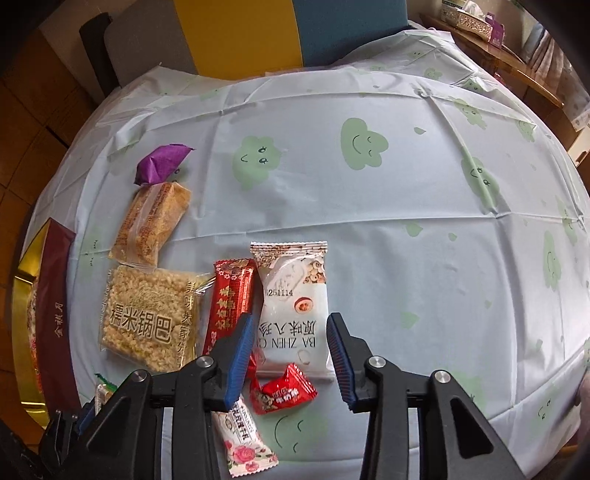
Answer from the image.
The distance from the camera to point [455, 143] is 6.5 inches.
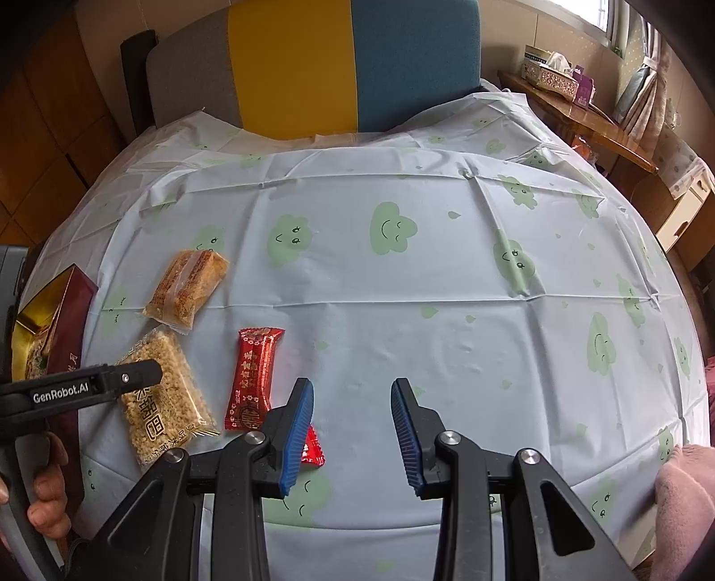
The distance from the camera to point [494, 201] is 10.4 inches.
